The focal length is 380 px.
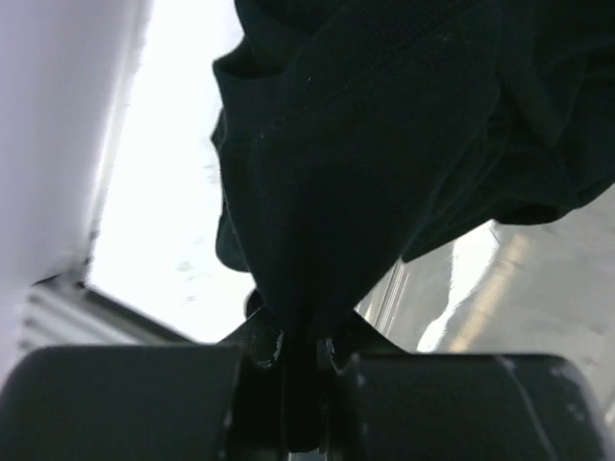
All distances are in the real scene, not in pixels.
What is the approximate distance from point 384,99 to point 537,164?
139 mm

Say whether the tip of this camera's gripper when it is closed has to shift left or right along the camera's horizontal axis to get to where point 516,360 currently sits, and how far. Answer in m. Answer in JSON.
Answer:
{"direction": "right", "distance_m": 0.020}

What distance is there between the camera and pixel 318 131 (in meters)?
0.096

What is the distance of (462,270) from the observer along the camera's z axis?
28.2cm

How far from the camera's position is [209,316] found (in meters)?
0.341

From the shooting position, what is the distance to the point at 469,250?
0.910 ft

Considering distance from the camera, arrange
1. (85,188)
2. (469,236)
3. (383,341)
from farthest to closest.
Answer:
(85,188), (469,236), (383,341)

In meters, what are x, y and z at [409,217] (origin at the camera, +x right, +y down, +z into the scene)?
(0.025, -0.004, 0.097)

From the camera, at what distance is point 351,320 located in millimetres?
94

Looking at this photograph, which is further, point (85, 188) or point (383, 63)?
point (85, 188)

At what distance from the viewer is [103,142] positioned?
13.06 inches

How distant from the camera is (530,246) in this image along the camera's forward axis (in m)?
0.267

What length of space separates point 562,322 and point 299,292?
0.266 meters

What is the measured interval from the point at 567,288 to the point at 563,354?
0.052 meters

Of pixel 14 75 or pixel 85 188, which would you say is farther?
pixel 85 188

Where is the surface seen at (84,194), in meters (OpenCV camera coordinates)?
(-0.213, -0.035, 0.348)

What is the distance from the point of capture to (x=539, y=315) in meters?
0.275

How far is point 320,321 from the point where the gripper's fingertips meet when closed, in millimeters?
63

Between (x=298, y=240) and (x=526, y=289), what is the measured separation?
0.804 feet

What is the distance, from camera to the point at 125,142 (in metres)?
0.326

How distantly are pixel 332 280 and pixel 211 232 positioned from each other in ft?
0.826

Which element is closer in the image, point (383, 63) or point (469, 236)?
point (383, 63)

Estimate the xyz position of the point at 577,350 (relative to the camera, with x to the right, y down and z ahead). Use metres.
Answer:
(0.194, 0.087, 0.274)

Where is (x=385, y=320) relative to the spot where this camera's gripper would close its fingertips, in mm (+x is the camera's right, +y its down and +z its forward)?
(60, 52, 154)

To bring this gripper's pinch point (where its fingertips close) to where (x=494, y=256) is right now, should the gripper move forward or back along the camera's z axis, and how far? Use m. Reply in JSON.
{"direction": "forward", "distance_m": 0.125}

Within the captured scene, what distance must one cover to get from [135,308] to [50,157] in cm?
15.7

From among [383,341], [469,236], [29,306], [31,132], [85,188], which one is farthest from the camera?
[29,306]
